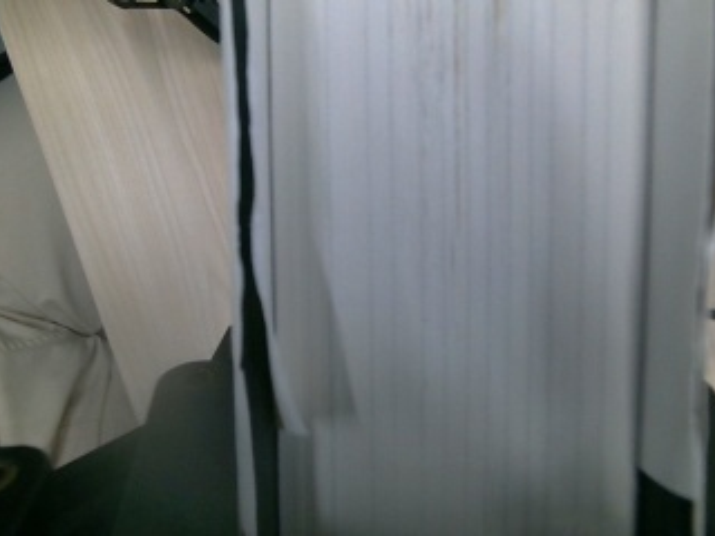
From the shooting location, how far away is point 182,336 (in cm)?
27.7

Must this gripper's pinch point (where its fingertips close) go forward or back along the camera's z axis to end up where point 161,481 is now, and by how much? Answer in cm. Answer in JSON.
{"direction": "back", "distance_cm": 5.5}

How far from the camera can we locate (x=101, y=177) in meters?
0.273

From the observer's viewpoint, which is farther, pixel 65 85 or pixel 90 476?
pixel 65 85

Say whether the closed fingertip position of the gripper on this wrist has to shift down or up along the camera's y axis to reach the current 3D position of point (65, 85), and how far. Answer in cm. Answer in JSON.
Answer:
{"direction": "up", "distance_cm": 10.9}

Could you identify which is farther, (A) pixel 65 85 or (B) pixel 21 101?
(B) pixel 21 101

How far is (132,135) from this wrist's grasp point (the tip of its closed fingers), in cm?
22.2

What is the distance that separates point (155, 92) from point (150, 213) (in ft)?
0.219

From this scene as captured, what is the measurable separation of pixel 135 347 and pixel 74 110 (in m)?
0.138

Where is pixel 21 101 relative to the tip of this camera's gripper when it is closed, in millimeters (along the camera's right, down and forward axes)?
(-251, -127, 234)

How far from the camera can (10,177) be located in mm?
339

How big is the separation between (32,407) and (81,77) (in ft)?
0.753

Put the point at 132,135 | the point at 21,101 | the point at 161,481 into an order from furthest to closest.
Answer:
the point at 21,101 > the point at 132,135 > the point at 161,481

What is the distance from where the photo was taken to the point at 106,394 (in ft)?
1.241

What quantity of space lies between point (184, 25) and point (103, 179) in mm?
96

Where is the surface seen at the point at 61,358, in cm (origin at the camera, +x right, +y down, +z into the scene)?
(-22.6, 6.9, 36.9)

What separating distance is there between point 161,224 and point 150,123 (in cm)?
5.6

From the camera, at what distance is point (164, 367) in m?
0.280

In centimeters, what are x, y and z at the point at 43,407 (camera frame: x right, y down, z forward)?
(-22.5, 10.0, 34.5)

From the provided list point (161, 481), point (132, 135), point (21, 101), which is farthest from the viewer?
point (21, 101)

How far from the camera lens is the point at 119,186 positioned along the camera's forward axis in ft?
0.894

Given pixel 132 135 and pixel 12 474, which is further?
pixel 132 135

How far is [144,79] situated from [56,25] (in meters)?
0.058

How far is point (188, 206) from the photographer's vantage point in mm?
271

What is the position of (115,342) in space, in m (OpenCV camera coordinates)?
(-0.140, 0.043, 0.280)

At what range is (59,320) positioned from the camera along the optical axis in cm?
38.0

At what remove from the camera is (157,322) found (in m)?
0.278
